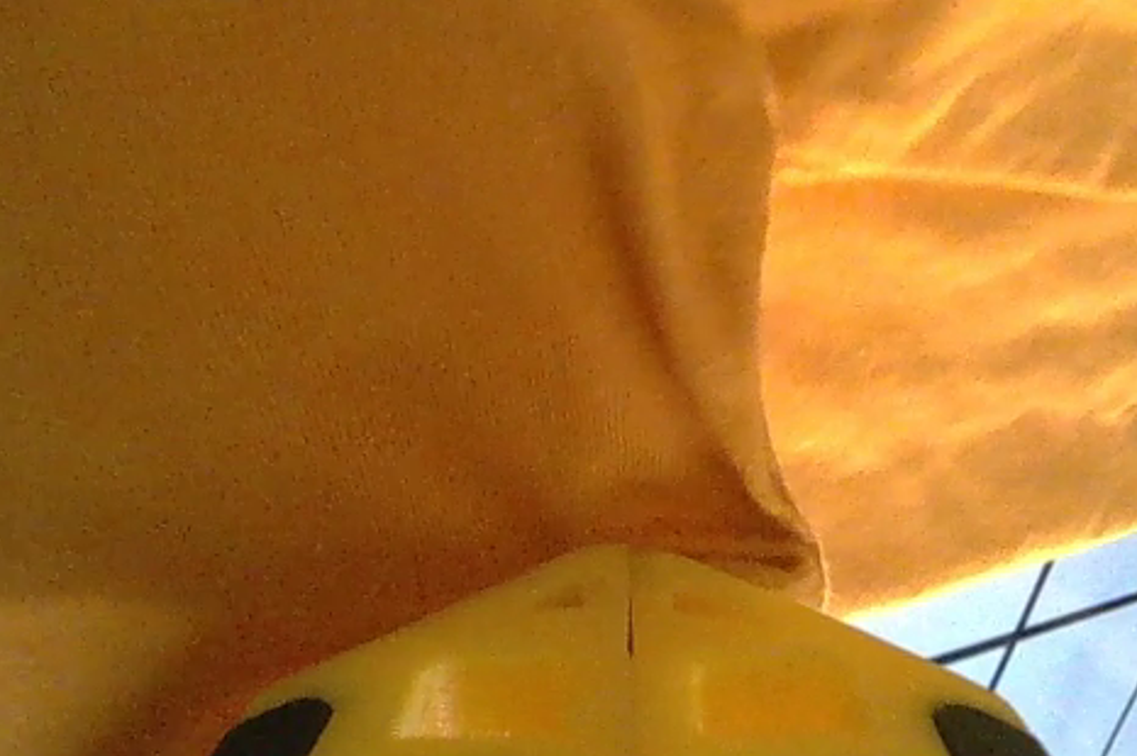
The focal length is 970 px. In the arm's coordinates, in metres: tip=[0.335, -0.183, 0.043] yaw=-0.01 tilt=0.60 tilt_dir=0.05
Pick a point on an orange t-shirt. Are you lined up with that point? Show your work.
Orange t-shirt: pixel (323, 96)
Going straight down, the gripper lands at: (543, 512)
Error right in the picture ≈ -0.016 m
Error up in the picture ≈ 0.048 m
Picture right, in the arm's axes = (cos(yaw), sin(yaw)) = (cos(-0.01), sin(-0.01)) = (1.000, -0.010)
Picture up, in the arm's axes = (-sin(yaw), cos(yaw)) = (0.010, 1.000)
Move = error right × picture right + error up × picture up = -0.016 × (1.000, -0.010) + 0.048 × (0.010, 1.000) = (-0.016, 0.048) m
New position = tip + move = (0.335, -0.183) + (-0.016, 0.048) = (0.319, -0.135) m
Length of the move = √((-0.016)² + 0.048²) = 0.051 m
Lined up (within 0.02 m)? 0.051 ≥ 0.02, so no
